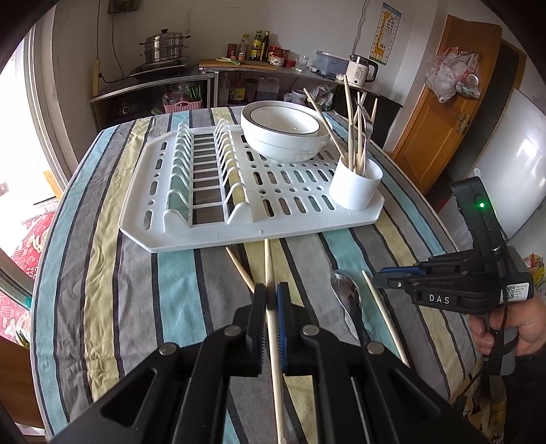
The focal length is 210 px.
Measured point to point, pixel (399, 327) and the white cup at (355, 186) are 7.6 inches apart.
The camera's distance to the white cup at (355, 186) comes out to 10.3 inches.
As far as I can tell, pixel (272, 65) is 38.0 inches from the camera.
The z-distance from the camera to pixel (139, 300) is 7.3 inches.
The camera's distance to pixel (176, 202) comes out to 9.3 inches.
Between pixel (176, 202) and pixel (255, 328), the distance is 8.0 inches.
